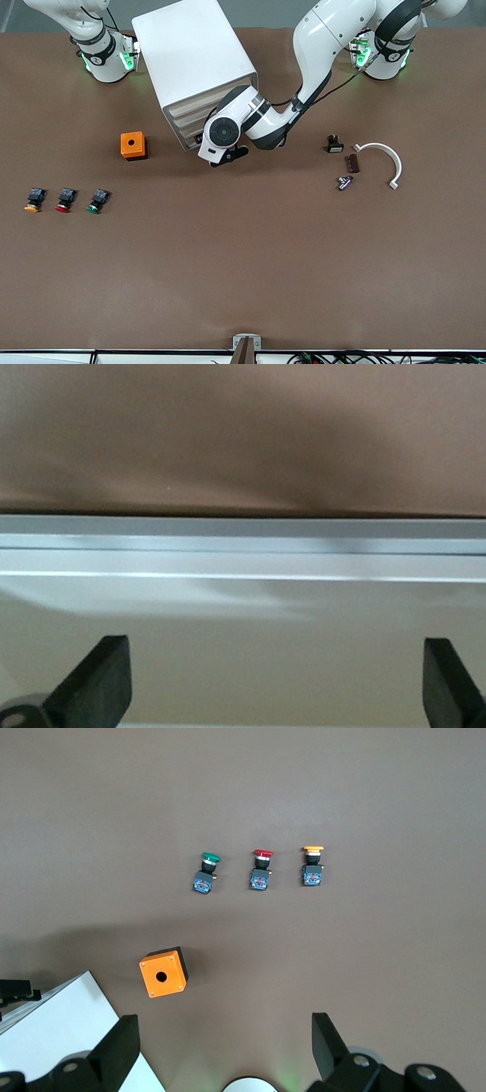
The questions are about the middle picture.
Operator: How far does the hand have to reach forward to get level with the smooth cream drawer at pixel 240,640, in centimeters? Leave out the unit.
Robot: 5.5
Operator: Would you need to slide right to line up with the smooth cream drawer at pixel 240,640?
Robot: No.
